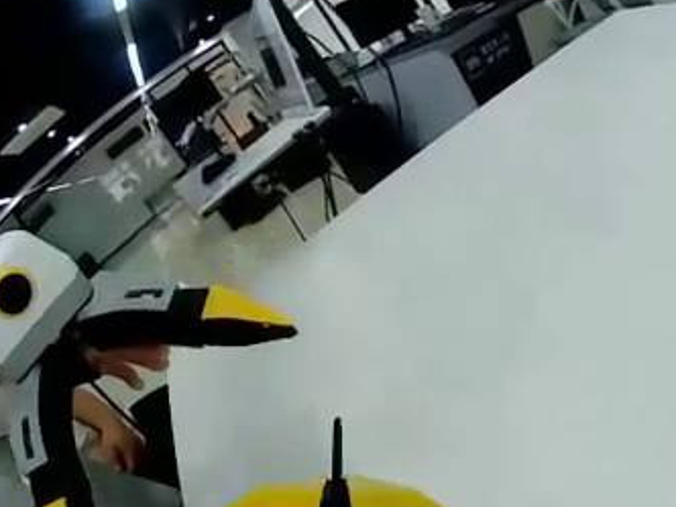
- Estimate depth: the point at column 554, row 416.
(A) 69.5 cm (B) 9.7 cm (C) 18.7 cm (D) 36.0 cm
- (C)
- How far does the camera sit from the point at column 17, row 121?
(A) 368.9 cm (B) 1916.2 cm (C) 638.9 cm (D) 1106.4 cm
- (A)
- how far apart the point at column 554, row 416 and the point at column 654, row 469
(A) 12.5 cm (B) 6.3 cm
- (B)
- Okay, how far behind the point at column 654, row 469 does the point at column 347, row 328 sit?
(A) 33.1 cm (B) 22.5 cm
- (B)
